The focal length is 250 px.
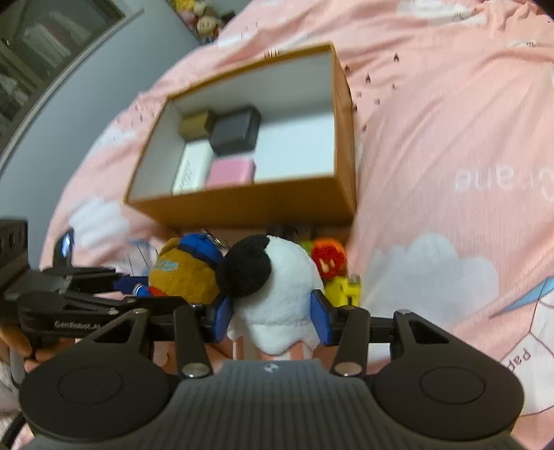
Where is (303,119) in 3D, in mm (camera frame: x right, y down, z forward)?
(48, -180, 376)

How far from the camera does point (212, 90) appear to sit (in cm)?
36.8

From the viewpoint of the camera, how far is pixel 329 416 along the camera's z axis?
1.60 inches

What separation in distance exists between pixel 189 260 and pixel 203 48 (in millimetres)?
688

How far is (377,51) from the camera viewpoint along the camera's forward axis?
34.5cm

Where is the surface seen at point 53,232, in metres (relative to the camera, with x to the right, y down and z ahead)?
(-0.450, -0.004, 0.392)

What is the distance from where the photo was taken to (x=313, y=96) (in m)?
0.357

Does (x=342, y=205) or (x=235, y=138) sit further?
(x=235, y=138)

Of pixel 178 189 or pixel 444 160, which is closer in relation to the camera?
pixel 444 160

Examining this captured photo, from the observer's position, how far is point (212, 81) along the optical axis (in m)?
0.348

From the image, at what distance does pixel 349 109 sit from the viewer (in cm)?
30.8

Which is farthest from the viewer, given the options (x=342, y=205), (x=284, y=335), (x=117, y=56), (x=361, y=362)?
(x=117, y=56)

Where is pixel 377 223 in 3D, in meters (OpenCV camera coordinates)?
(0.097, -0.010, 0.227)

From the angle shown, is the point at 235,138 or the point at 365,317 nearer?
the point at 365,317

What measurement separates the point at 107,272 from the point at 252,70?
12.92 inches

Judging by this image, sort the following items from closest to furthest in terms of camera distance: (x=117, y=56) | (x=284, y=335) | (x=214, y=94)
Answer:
(x=284, y=335), (x=214, y=94), (x=117, y=56)

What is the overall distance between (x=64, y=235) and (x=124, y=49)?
156.4 cm

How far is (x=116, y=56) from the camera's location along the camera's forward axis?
3.700 ft

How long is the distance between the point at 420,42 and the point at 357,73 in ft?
0.511

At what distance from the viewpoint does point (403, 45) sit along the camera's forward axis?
0.330 meters

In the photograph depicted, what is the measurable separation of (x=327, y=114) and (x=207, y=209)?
229 millimetres

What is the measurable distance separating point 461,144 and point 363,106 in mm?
219

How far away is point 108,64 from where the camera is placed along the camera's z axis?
109.7 centimetres
